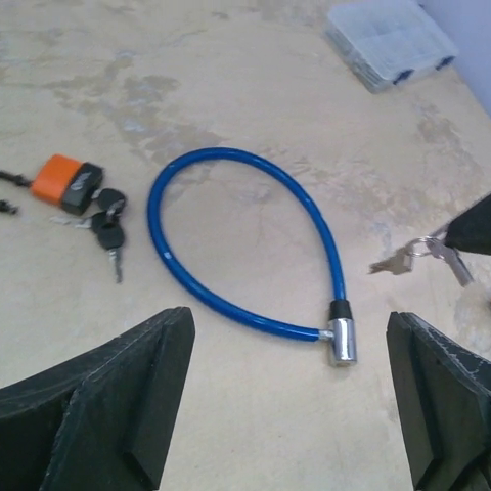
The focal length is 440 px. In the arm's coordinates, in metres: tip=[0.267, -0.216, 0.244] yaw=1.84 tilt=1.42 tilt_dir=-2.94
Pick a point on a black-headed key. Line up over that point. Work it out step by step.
Black-headed key: pixel (108, 230)
Where the gripper would land: (181, 432)
Error right in the picture ≈ -0.086 m
Error up in the picture ≈ 0.151 m
Picture right, in the arm's axes = (cos(yaw), sin(yaw)) = (cos(1.84), sin(1.84)) = (-0.266, 0.964)
Picture up, in the arm's axes = (-sin(yaw), cos(yaw)) = (-0.964, -0.266)
Move = error right · picture right + error up · picture up = -0.086 · (-0.266, 0.964) + 0.151 · (-0.964, -0.266) = (-0.123, -0.123) m
Goal = tip + move = (0.267, -0.216) + (-0.123, -0.123) = (0.144, -0.339) m
Length of the move = √((-0.123)² + (-0.123)²) = 0.174 m
Lined up before the move (within 0.02 m)? 0.174 ≥ 0.02, so no
